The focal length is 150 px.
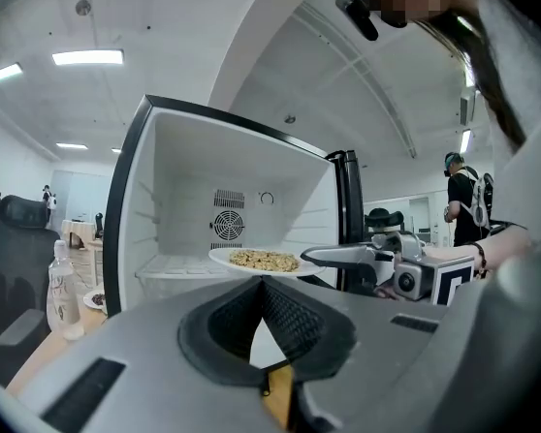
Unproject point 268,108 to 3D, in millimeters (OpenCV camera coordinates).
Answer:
(-13, -2180, 2533)

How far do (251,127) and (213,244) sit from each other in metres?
0.295

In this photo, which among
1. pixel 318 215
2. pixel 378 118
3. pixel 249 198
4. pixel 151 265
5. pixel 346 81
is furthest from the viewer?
pixel 378 118

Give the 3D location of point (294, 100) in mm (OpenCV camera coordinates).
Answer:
(503, -2236, 2343)

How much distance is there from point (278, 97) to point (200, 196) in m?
2.944

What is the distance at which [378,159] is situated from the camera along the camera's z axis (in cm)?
391.1

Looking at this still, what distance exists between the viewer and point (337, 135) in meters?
3.105

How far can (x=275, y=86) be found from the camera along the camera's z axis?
205.5cm

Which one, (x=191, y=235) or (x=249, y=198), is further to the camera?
(x=249, y=198)

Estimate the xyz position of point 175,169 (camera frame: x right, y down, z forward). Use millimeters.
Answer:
(-222, -111, 293)

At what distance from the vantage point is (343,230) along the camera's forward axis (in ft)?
1.001

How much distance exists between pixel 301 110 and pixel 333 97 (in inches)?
27.28

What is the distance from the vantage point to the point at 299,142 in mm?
272

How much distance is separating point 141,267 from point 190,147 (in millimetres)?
220

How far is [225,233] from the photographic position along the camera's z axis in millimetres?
380

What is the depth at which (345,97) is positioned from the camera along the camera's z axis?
7.127ft

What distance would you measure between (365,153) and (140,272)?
4.998m

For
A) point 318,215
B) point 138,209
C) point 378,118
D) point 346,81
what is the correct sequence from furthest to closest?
point 378,118
point 346,81
point 318,215
point 138,209

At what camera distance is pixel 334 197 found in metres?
0.315

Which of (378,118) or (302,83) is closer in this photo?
(302,83)

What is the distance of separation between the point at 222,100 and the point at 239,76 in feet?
1.030

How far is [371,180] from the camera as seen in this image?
4074 millimetres

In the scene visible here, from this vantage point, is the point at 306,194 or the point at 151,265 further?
the point at 306,194
